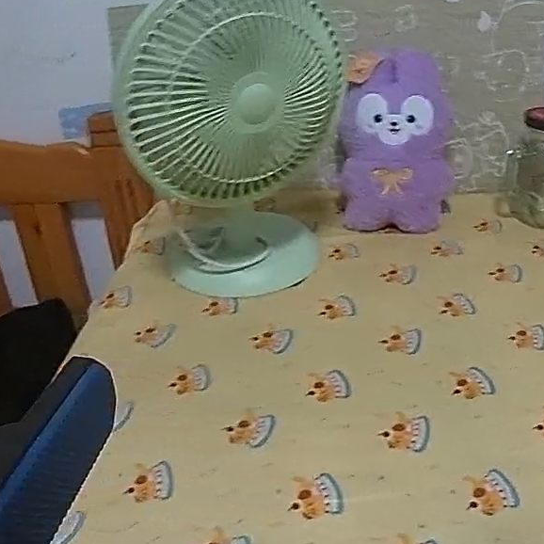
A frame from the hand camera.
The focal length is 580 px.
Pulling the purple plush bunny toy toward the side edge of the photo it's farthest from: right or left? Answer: Left.
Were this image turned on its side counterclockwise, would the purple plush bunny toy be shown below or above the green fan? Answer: Above.
